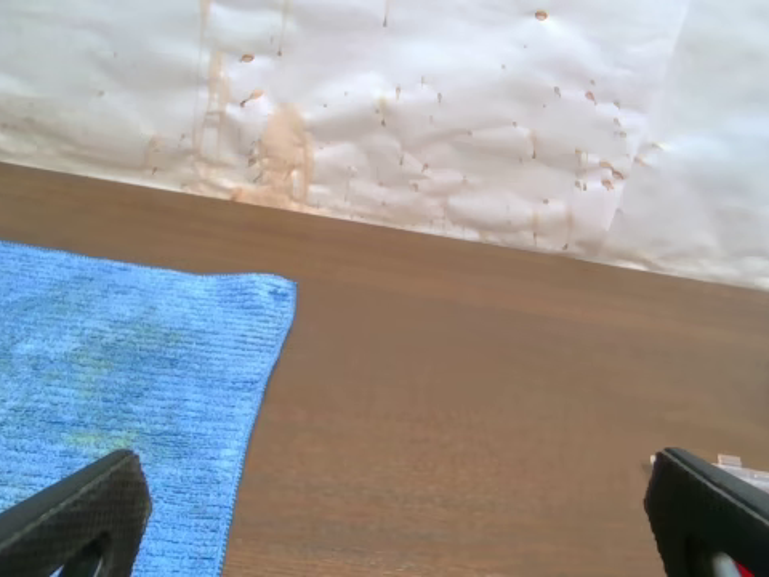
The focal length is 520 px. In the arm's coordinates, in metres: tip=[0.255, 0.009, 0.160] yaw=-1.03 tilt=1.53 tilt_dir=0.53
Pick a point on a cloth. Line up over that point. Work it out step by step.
Cloth: at (44, 385)
Where the gripper would land: below the image
Gap right in the image: about -0.193 m
Gap up in the image: about 0.166 m
Image right, in the arm's axes = (cos(yaw), sin(yaw)) = (cos(-1.03), sin(-1.03)) = (0.515, -0.857)
Image up, in the arm's axes = (-sin(yaw), cos(yaw)) = (0.857, 0.515)
Move = gap right * image right + gap up * image up = -0.193 * (0.515, -0.857) + 0.166 * (0.857, 0.515) = (0.043, 0.251) m
New position = tip + move = (0.255, 0.009) + (0.043, 0.251) = (0.298, 0.260) m
Distance to move = sqrt(0.043^2 + 0.251^2) = 0.255 m
Lined up already (within 0.02 m)? 0.255 >= 0.02, so no
